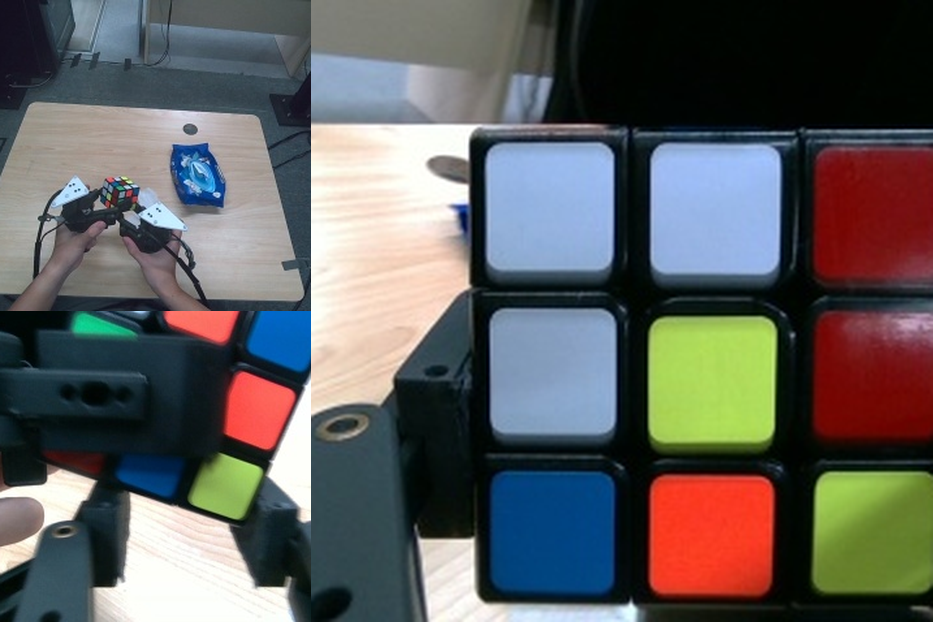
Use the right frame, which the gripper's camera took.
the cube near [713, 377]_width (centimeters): 1.6
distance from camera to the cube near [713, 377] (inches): 2.8
